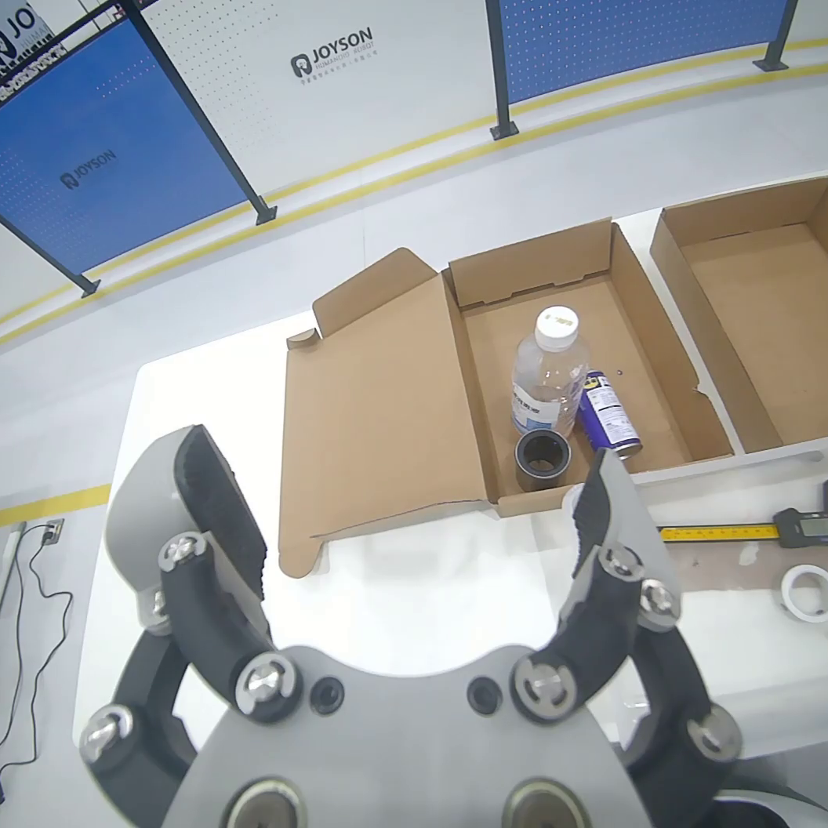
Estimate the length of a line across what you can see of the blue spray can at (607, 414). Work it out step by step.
Real size ≈ 4.4 cm
Opposite edges: (583, 428), (623, 406)
Size in pixels = sqrt((623 - 583)^2 + (428 - 406)^2) = 46 px
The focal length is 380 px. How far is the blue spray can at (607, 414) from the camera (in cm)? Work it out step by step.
Depth = focal length * real size / size in pixels = 380 * 4.4 / 46 = 36.3 cm
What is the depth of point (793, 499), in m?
0.336
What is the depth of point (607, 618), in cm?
7.3
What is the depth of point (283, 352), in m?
0.600
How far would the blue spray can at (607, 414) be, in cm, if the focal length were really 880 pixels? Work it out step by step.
Depth = focal length * real size / size in pixels = 880 * 4.4 / 46 = 84.2 cm
